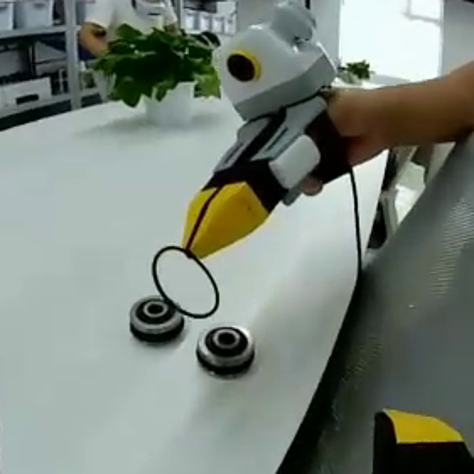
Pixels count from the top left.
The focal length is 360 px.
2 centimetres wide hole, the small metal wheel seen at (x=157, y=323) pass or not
no
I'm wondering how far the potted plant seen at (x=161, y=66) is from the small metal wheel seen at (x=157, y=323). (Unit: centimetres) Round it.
80 centimetres
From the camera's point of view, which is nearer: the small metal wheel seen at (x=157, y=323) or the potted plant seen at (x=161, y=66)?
the small metal wheel
